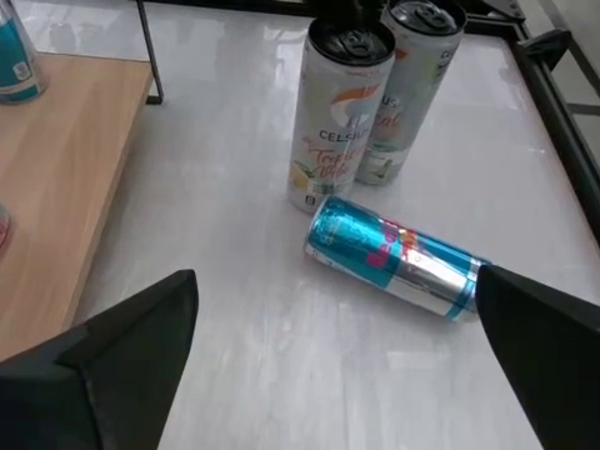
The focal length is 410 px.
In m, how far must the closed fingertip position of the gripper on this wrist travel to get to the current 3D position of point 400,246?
0.191

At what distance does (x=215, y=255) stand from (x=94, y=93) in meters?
0.179

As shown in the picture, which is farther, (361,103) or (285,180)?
(285,180)

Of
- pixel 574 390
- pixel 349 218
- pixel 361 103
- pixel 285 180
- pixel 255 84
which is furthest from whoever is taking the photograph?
pixel 255 84

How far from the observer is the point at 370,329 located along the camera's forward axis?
12.33 inches

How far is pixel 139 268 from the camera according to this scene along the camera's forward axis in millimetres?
323

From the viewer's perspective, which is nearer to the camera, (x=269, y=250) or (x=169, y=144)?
(x=269, y=250)

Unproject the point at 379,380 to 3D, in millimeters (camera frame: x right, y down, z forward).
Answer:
(58, 113, 293)

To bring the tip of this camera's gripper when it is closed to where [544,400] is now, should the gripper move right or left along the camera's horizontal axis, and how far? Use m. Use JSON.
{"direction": "right", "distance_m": 0.041}

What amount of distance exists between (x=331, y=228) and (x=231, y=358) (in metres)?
0.119

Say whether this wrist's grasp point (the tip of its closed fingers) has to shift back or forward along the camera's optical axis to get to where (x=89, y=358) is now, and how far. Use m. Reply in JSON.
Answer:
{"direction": "back", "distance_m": 0.050}

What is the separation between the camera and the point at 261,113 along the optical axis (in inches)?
17.03

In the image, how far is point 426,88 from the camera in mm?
293

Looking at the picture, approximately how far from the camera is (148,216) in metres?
0.349

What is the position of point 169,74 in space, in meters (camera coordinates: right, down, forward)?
(-0.148, -0.171, 0.454)

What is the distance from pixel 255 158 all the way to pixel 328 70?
0.547 feet

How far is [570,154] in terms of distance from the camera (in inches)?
16.88

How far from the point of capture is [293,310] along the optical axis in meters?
0.316

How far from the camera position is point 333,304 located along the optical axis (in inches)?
12.67

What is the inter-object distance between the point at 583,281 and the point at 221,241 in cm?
31.8

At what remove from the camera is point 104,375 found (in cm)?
6.2

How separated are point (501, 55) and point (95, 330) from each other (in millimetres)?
610

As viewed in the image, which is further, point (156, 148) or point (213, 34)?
point (213, 34)

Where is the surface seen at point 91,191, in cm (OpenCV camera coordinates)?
(-15.2, -2.4, 29.2)

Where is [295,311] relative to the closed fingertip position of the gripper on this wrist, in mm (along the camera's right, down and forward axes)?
(-13, 49, 206)

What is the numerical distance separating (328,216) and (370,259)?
1.70 inches

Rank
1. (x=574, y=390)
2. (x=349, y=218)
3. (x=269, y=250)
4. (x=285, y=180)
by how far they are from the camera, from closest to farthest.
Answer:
1. (x=574, y=390)
2. (x=349, y=218)
3. (x=269, y=250)
4. (x=285, y=180)
